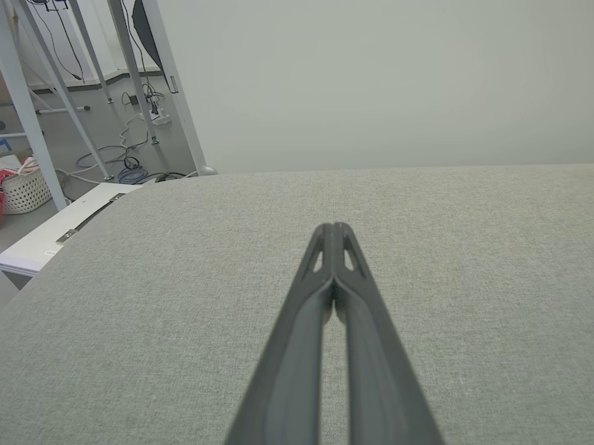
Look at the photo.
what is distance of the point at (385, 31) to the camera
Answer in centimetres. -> 51.4 centimetres
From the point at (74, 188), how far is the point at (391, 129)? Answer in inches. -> 51.8 inches
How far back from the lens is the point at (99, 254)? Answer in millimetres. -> 361 millimetres
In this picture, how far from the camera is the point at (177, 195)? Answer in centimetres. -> 44.7 centimetres
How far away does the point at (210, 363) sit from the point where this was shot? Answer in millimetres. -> 236 millimetres
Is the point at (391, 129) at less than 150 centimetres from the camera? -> Yes
